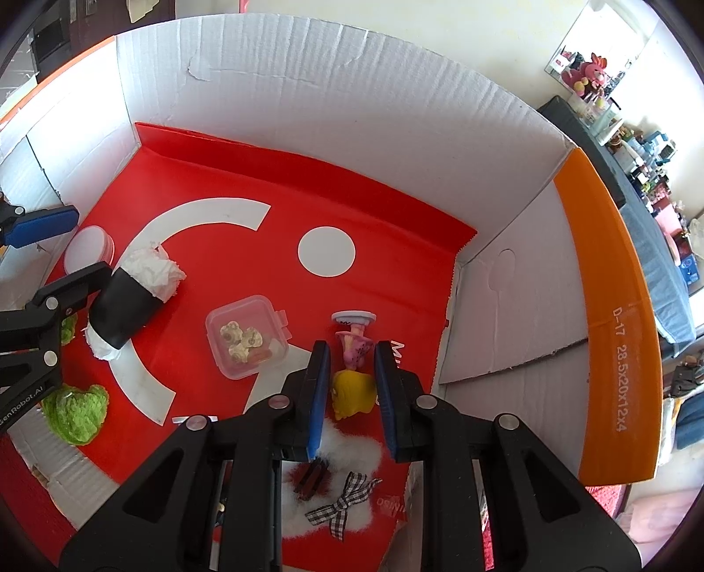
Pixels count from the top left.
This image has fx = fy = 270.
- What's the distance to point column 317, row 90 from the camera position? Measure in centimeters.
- 10.6 centimeters
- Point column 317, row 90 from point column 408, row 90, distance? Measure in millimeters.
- 43 millimeters
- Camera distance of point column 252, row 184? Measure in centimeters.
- 15.8 centimeters
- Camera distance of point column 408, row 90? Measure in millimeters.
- 95 millimeters
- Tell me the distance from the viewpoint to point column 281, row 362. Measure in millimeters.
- 122 millimeters
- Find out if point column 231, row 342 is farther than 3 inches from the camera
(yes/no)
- yes
